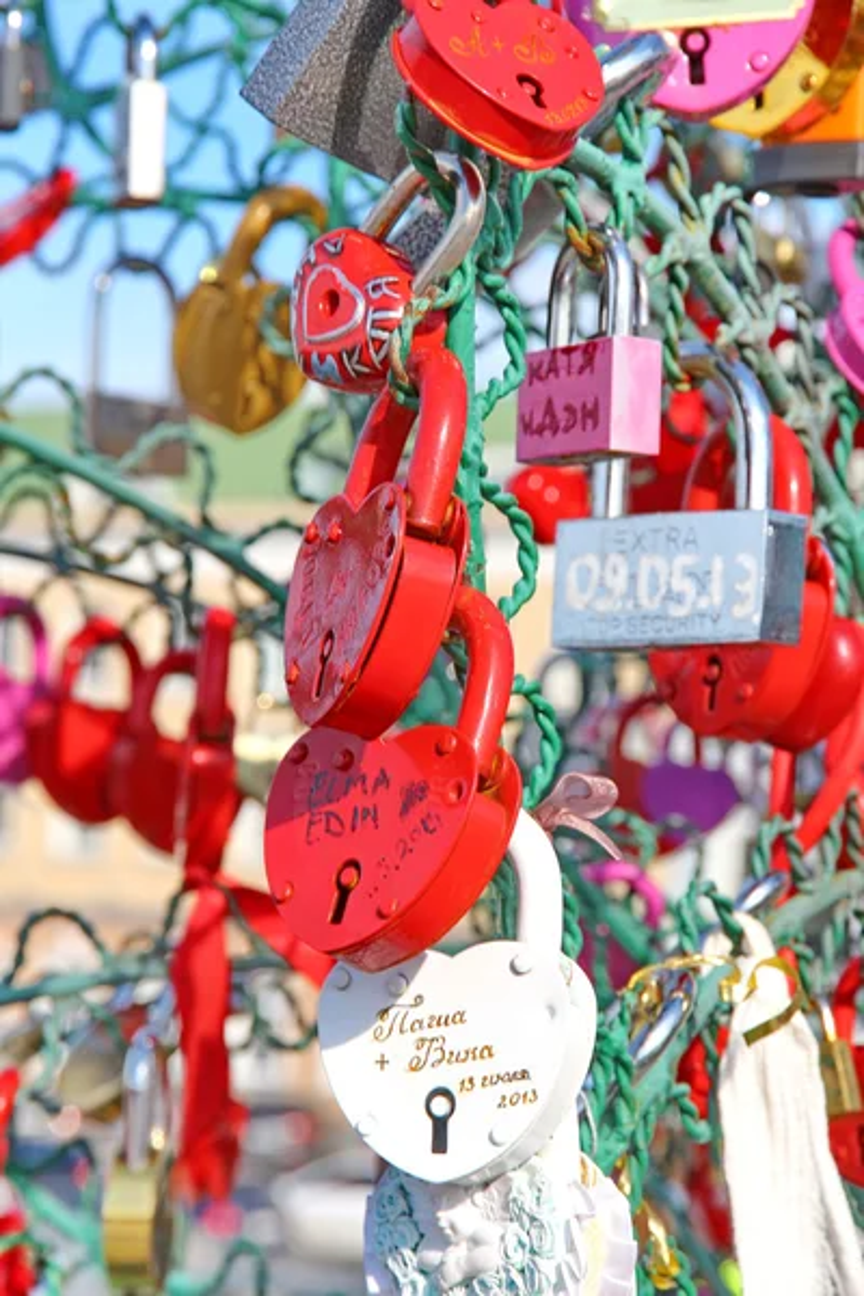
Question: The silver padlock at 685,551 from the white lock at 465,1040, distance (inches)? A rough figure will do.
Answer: The straight-line distance between the silver padlock at 685,551 and the white lock at 465,1040 is 7 inches.

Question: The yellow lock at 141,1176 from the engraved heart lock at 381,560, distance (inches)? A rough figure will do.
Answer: The straight-line distance between the yellow lock at 141,1176 and the engraved heart lock at 381,560 is 16 inches.

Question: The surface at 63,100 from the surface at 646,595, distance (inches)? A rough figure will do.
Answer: The straight-line distance between the surface at 63,100 and the surface at 646,595 is 31 inches.

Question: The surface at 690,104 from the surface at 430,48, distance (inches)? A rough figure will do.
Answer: The straight-line distance between the surface at 690,104 and the surface at 430,48 is 8 inches.

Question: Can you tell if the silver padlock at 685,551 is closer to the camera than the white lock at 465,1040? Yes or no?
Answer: no

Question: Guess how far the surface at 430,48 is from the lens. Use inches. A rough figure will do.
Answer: From the viewpoint of this photo, the surface at 430,48 is 33 inches away.

